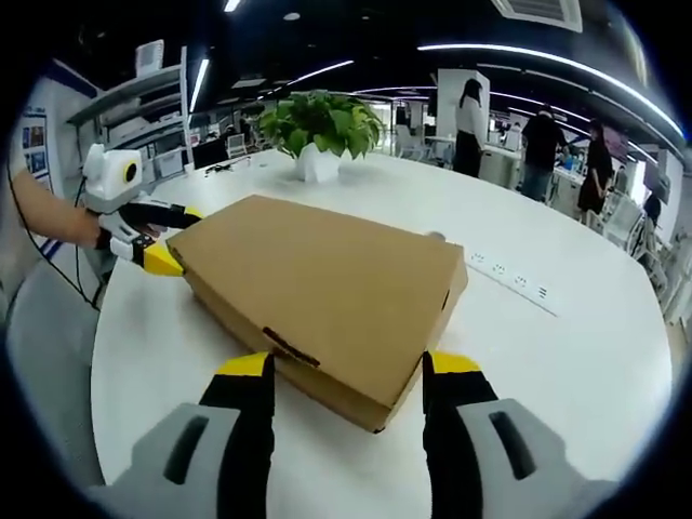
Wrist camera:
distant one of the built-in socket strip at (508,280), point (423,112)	point (423,112)
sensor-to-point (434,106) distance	172.9 inches
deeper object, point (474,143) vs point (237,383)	point (474,143)
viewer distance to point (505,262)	12.3 inches
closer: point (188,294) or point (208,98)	point (188,294)
